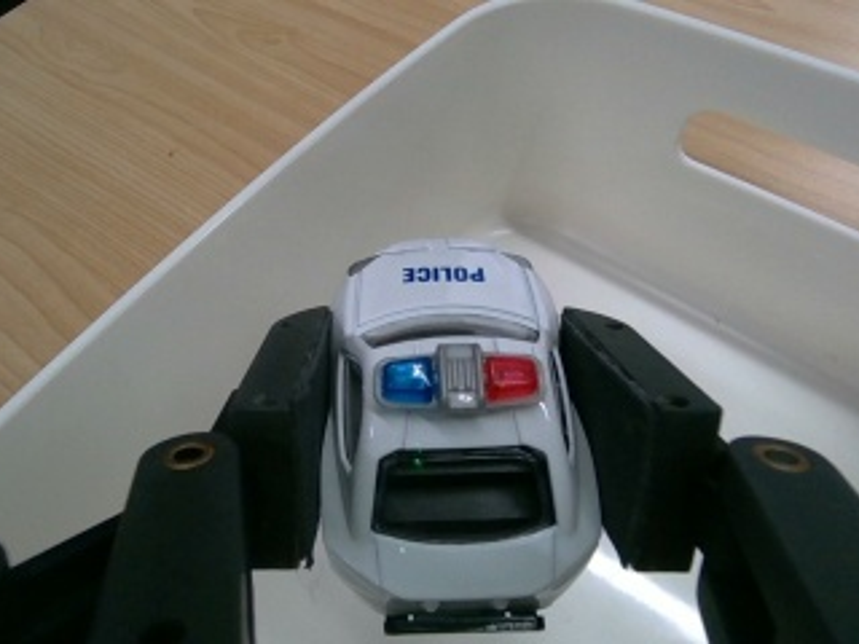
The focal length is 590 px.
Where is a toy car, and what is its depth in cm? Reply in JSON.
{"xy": [452, 444], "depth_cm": 8.0}
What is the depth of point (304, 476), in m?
0.07
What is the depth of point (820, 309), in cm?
18.5
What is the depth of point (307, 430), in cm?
7.7
